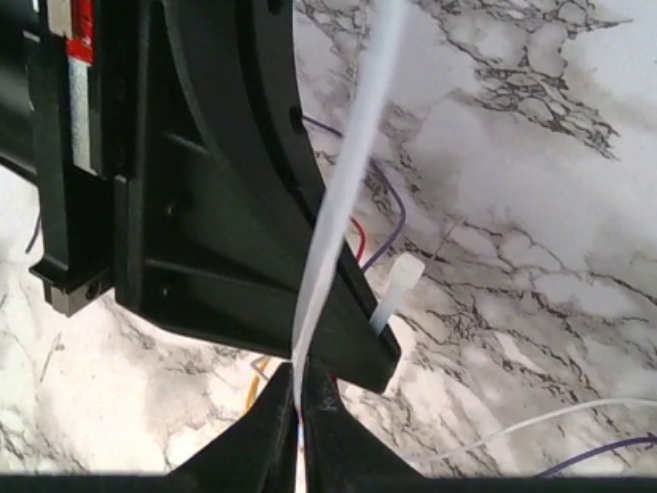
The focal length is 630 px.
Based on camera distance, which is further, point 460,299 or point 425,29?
point 425,29

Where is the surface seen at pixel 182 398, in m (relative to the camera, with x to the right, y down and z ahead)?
(-0.070, 0.072, 0.291)

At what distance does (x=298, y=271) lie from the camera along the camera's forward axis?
174mm

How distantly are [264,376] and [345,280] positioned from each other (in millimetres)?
113

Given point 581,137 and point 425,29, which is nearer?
point 581,137

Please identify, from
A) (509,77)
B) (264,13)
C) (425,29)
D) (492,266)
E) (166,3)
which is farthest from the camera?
(425,29)

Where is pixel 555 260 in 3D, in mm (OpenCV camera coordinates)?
(87, 5, 241)

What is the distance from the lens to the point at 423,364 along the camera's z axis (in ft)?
0.817

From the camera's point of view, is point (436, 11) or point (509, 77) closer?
point (509, 77)

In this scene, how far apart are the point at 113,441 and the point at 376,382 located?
0.178 m

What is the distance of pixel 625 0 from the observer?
261 mm

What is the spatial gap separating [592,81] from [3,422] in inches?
13.34

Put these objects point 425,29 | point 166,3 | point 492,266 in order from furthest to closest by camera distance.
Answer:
point 425,29 → point 492,266 → point 166,3

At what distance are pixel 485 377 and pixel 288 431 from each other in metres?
0.154

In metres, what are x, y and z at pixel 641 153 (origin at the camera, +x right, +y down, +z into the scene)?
(0.118, -0.035, 0.240)

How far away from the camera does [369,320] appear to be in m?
0.180

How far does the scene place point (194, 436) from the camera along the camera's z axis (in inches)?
11.12

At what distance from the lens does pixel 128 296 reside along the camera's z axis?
0.611 feet

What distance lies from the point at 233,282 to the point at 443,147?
13.3 cm

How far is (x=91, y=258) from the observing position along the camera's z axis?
18.0cm

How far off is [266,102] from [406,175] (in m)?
0.120

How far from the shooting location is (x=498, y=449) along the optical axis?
0.228m

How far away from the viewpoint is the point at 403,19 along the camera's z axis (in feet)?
0.975
